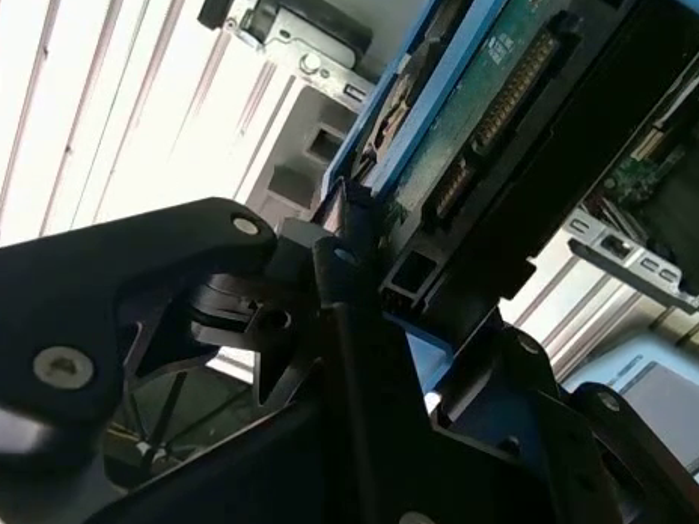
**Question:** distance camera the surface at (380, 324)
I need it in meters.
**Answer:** 0.096 m

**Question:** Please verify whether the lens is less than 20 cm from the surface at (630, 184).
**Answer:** no

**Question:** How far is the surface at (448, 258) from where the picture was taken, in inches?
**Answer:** 4.6 in

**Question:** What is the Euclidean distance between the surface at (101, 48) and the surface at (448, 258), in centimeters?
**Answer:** 44.4 cm

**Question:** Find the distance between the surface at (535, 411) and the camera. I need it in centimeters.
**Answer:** 9.6 cm

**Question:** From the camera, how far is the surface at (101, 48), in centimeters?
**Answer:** 47.1 cm

